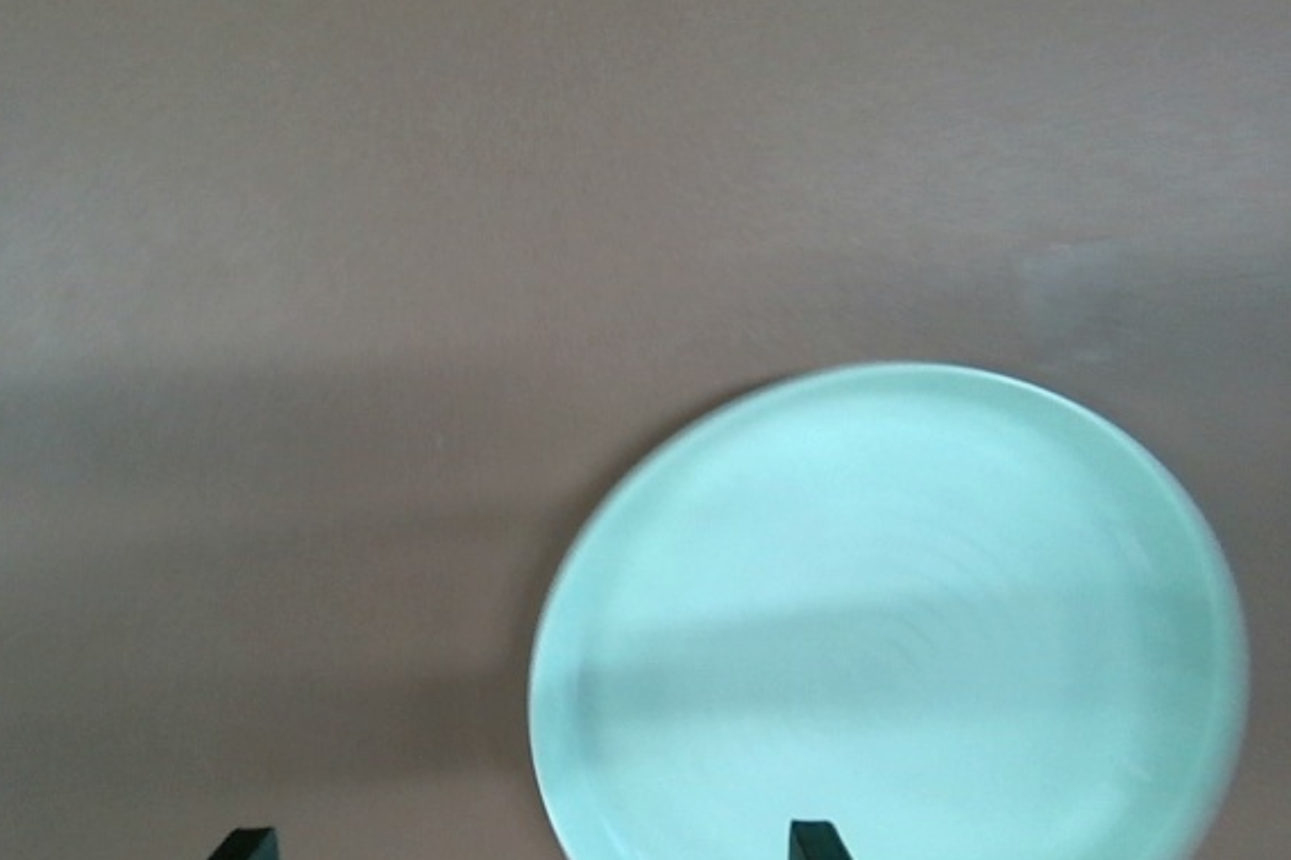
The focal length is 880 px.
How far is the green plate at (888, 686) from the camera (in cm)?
24.5
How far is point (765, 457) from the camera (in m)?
0.233
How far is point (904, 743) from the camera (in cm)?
25.2
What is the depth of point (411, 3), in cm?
21.2
